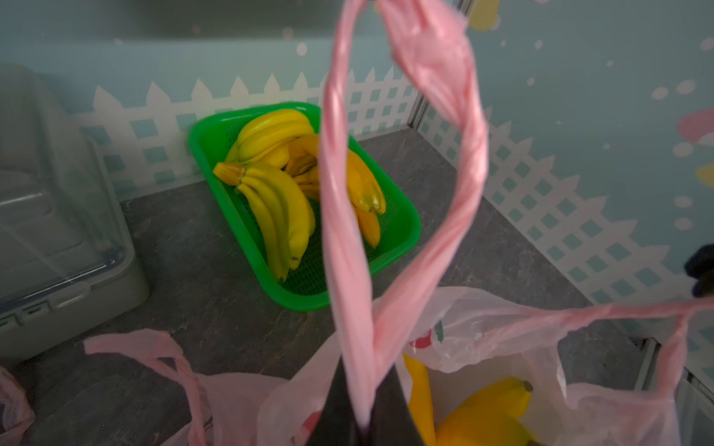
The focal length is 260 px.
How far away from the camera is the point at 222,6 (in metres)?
0.372

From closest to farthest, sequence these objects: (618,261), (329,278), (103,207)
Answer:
(329,278), (103,207), (618,261)

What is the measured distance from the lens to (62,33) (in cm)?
30.7

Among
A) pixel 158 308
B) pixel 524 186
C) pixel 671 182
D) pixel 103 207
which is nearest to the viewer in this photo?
pixel 103 207

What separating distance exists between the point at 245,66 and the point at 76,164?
0.910 ft

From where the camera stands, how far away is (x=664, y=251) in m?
0.469

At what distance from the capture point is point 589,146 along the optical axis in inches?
19.95

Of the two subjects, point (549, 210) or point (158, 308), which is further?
point (549, 210)

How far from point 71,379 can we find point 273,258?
240 millimetres

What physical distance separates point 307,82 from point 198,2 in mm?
215

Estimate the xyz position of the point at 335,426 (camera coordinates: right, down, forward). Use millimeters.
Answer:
(-5, 43, 61)

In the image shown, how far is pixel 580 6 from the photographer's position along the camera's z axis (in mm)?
449

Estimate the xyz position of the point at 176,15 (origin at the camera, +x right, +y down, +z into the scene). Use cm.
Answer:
(-24.3, -26.4, 35.1)

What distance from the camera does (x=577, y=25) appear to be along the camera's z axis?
46.1 cm

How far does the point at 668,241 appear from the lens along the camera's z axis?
46.1cm

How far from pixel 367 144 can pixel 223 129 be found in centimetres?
35.3

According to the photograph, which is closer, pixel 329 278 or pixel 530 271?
pixel 329 278

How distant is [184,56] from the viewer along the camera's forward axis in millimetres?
387

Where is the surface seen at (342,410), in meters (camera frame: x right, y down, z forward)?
(-0.003, 0.042, 0.065)

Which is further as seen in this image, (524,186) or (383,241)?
(524,186)

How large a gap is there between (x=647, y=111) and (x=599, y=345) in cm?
40.1

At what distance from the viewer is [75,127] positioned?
0.317m

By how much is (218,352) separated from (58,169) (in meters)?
0.247
